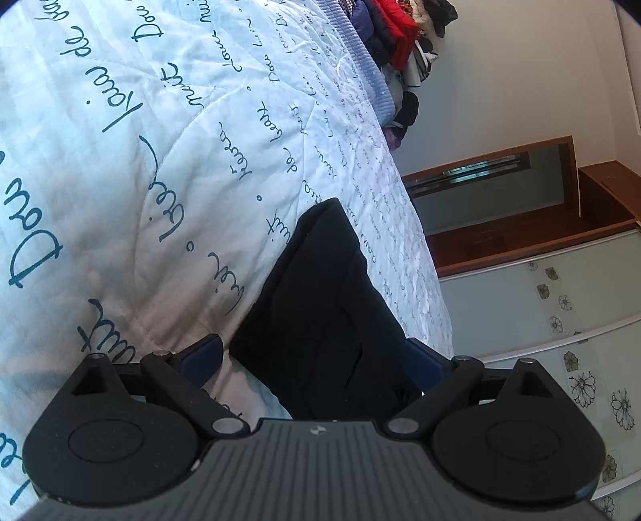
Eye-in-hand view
How much is the distance from the white quilt seen at (x=168, y=168) to the brown wooden shelf seen at (x=521, y=237)? Use centimeters.
Answer: Roughly 290.8 cm
Q: distance between the spot at (x=418, y=65) and the pale wall seen at (x=521, y=80)? Use centimeters.
Answer: Roughly 103.8 cm
Can you tell how far the spot at (x=388, y=144) is from the camera? Use centimeters.
Answer: Roughly 223.7 cm
Could you work out the distance between the spot at (x=217, y=113) and the spot at (x=320, y=247)? Use centimeters.
Answer: Roughly 12.9 cm
Camera-to-pale wall seen at (x=521, y=80) range? Use centimeters.
Answer: Roughly 173.3 cm
Checking: how far is the spot at (x=388, y=144) from the spot at (x=302, y=332)? Use centimeters.
Answer: Roughly 237.1 cm
From the camera, how far is the spot at (x=320, y=247)? Use centimeters.
Answer: Roughly 23.9 cm
the brown wooden shelf seen at (x=521, y=237) further than 170 cm from cam
True or false?
Answer: True
